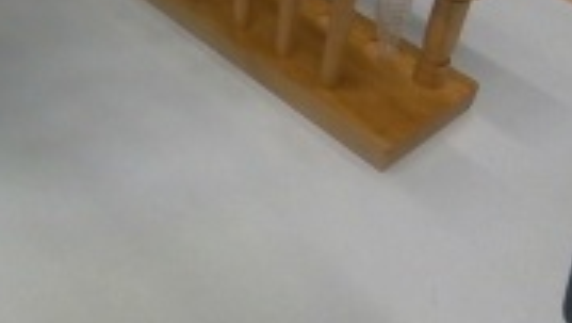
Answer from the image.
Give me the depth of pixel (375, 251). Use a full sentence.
Measured from the camera, pixel (375, 251) is 29.1 cm away.

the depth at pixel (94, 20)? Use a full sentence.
The distance between the lens and pixel (94, 20) is 37.4 cm.

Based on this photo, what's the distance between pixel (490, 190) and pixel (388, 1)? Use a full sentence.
distance from pixel (490, 190) to pixel (388, 1) is roughly 9.5 cm

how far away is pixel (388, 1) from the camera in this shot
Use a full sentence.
The camera's distance to pixel (388, 1) comes out to 32.9 cm.

